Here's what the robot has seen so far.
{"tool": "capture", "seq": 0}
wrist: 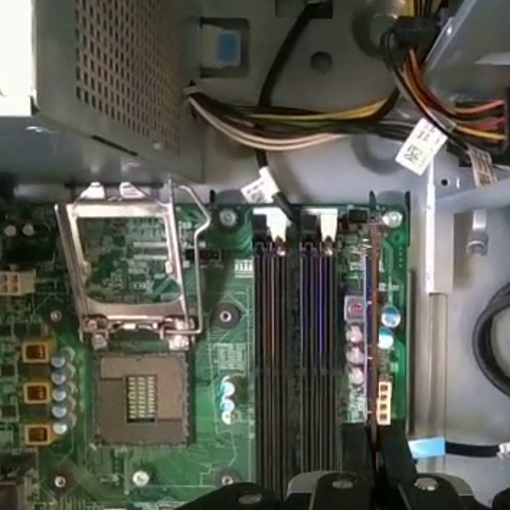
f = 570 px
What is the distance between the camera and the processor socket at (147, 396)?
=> I'd say 25.3 cm.
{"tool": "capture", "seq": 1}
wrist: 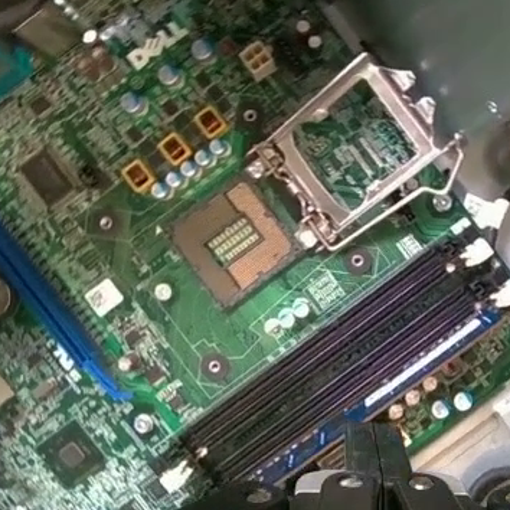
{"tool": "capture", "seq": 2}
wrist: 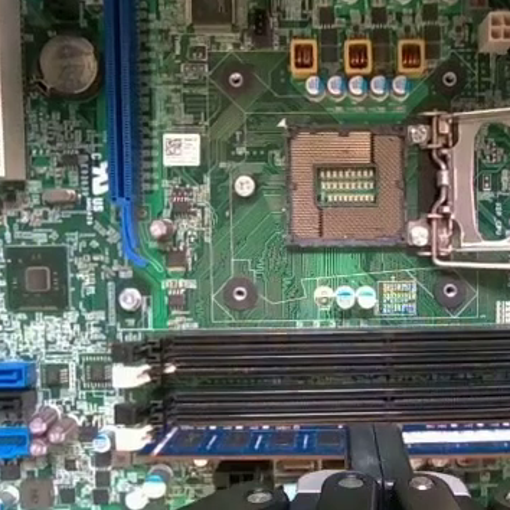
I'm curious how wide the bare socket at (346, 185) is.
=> I'd say 4.0 cm.
